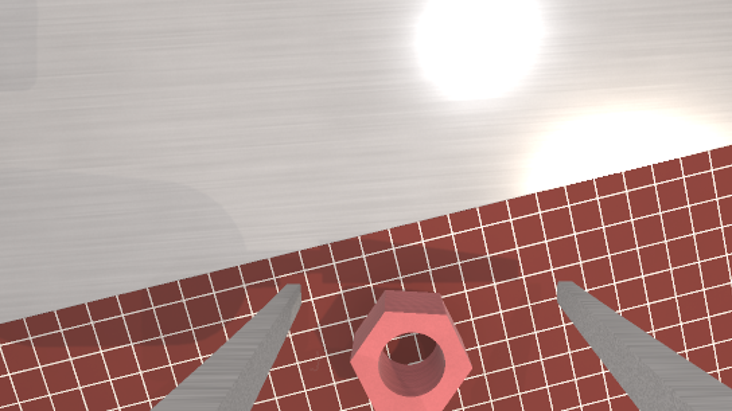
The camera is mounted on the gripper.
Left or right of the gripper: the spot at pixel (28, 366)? Left
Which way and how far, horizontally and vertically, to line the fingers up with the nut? 0.007 meters to the left, 0.037 meters down
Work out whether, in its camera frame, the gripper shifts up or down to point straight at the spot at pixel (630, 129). Up
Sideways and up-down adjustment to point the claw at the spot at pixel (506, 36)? 0.031 meters to the right, 0.095 meters up
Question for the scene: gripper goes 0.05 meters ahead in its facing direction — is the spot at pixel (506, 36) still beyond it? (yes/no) No
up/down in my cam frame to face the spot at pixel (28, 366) Down
